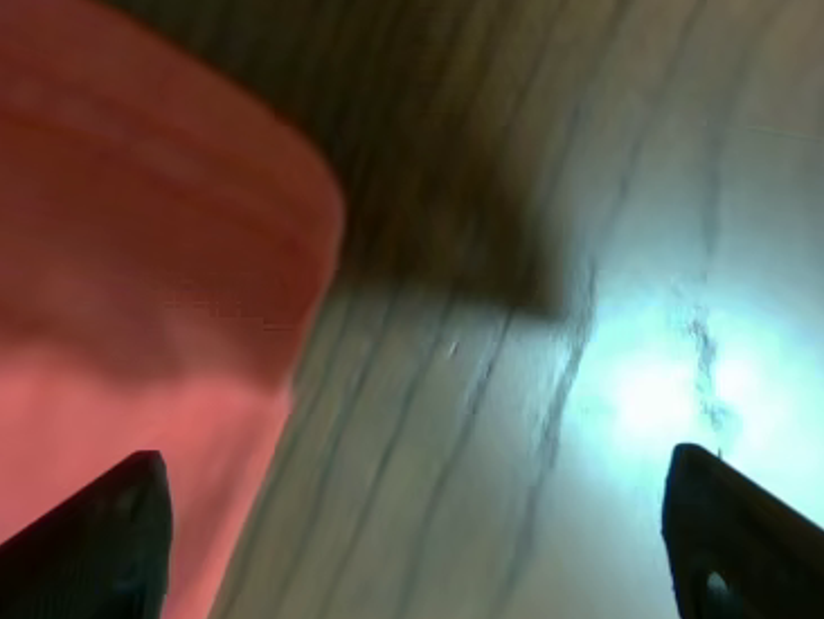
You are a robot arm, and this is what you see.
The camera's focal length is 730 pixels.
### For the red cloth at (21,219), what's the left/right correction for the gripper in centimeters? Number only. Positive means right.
-6.0

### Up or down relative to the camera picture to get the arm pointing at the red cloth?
up

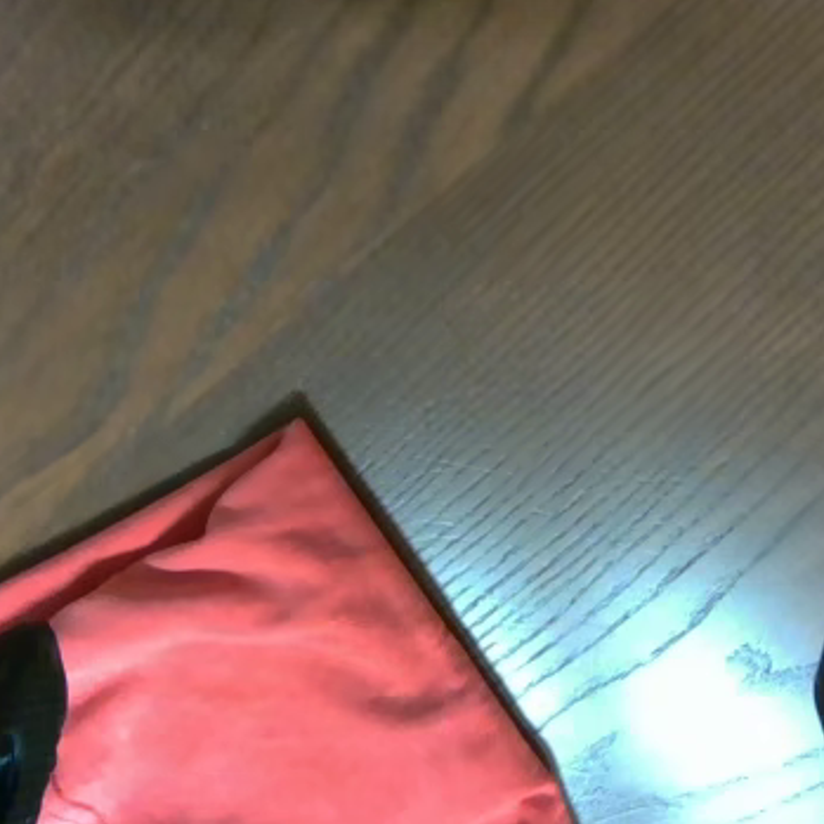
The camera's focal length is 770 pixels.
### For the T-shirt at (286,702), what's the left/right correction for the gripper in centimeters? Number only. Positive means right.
-5.2

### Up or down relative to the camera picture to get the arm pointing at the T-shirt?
down

